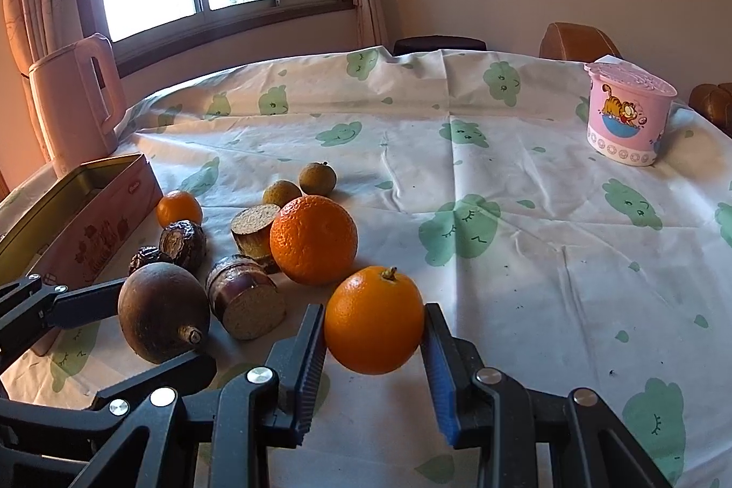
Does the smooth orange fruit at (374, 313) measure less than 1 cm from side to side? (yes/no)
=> no
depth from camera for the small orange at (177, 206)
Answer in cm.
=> 20.6 cm
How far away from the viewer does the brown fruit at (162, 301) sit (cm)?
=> 11.7 cm
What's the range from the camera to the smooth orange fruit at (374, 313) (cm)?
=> 10.1 cm
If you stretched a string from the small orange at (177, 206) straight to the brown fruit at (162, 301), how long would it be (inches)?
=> 4.4 in
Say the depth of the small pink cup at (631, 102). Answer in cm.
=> 21.2 cm
